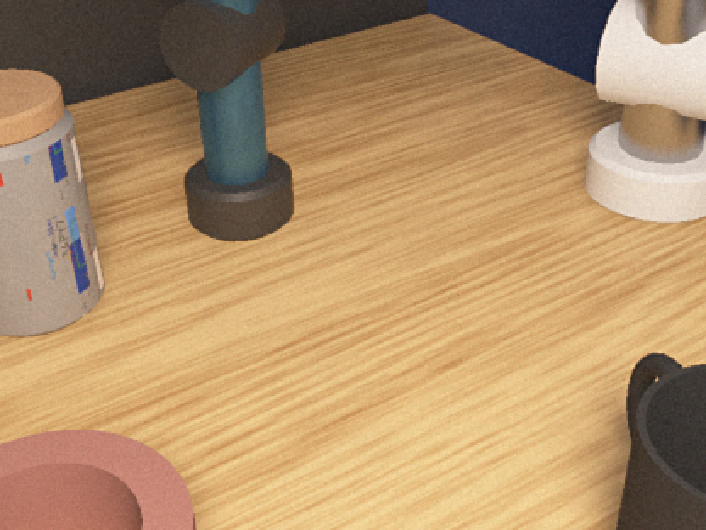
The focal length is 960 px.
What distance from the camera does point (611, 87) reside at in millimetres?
589

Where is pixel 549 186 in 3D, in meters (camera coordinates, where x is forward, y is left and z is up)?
(0.655, -0.133, 0.054)

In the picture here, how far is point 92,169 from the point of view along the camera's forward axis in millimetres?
692

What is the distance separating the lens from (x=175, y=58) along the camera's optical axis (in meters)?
0.549

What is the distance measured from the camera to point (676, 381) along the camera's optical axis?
361 millimetres

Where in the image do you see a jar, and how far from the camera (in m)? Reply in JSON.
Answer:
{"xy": [12, 201], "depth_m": 0.474}

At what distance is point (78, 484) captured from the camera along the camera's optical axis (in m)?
0.386

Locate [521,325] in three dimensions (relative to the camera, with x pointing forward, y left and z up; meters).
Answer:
(0.527, -0.092, -0.033)

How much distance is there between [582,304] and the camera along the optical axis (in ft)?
1.775

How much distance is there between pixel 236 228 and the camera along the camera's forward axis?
0.595 m

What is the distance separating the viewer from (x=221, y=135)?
0.575 metres

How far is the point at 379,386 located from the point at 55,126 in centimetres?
21.2

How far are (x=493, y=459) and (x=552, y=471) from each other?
1.05 inches

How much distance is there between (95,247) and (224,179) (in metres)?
0.097
